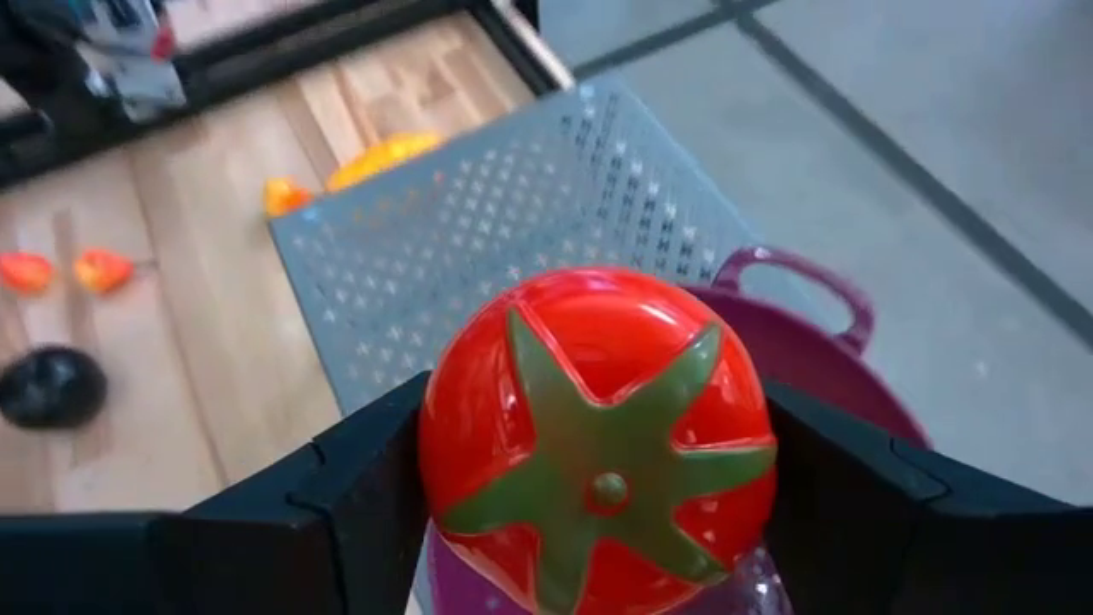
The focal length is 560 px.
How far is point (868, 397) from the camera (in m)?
0.171
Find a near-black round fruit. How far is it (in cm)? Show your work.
Position in the image: (55, 378)
Endpoints: (53, 345), (53, 427)
Span in pixels = 427 - 345 = 82 px
Actual span ≈ 5.4 cm
Depth = focal length * actual span / span in pixels = 560 * 5.4 / 82 = 36.9 cm
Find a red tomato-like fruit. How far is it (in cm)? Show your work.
Position in the image: (598, 441)
Endpoints: (420, 441), (774, 441)
Span in pixels = 774 - 420 = 354 px
Actual span ≈ 5.2 cm
Depth = focal length * actual span / span in pixels = 560 * 5.2 / 354 = 8.2 cm
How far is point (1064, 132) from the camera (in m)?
1.524
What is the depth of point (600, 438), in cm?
7.6
